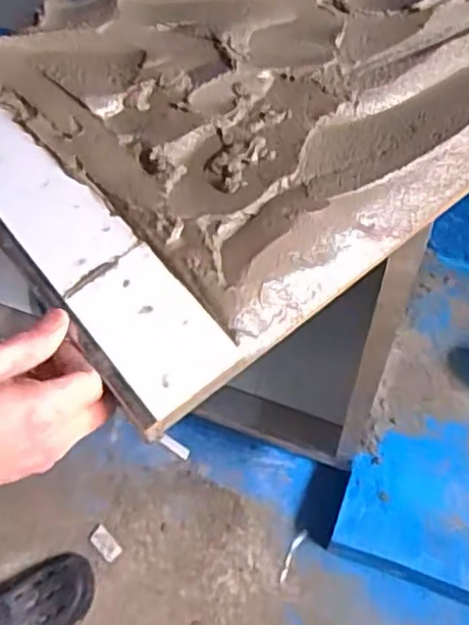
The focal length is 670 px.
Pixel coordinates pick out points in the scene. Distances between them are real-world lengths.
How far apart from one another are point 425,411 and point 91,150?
99.5 cm

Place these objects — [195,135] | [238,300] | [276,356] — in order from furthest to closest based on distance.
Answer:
[276,356]
[195,135]
[238,300]

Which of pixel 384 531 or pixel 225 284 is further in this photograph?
pixel 384 531

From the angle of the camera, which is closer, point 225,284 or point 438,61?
point 225,284

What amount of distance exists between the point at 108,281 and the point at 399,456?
0.944 m

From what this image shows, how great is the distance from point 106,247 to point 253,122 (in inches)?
6.50

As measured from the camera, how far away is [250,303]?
1.523ft

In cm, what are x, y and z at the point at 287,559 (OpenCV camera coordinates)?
(10.2, 45.1, 130.7)

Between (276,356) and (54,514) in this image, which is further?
(54,514)

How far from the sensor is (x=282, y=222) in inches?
19.14

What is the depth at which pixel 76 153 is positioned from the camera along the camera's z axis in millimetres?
529

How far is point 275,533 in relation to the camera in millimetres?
1325

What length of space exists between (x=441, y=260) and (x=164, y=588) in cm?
85.4

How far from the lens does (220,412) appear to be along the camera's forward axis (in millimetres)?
1209

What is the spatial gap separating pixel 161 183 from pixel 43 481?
38.91 inches

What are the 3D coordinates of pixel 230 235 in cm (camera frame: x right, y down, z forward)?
(-0.2, -5.7, 48.4)

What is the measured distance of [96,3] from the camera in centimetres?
61.3

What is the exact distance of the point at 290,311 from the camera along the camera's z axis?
1.558 feet

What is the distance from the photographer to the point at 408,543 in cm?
120.8

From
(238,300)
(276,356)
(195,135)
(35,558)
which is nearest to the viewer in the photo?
(238,300)

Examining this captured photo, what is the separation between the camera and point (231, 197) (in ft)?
1.634

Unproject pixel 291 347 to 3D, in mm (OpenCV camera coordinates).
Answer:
(97, 55, 1146)

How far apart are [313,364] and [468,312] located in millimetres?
467
